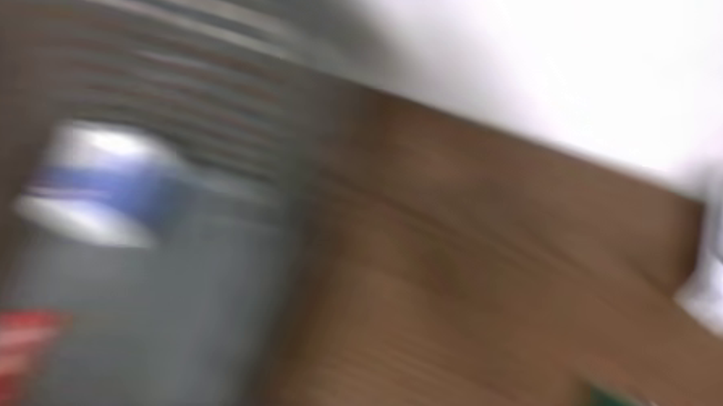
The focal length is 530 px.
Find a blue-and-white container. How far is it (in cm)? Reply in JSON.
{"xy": [104, 190], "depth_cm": 43.3}
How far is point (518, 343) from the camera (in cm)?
51.3
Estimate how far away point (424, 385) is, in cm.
49.5
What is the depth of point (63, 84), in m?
0.441
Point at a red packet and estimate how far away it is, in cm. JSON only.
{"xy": [18, 332], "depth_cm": 45.5}
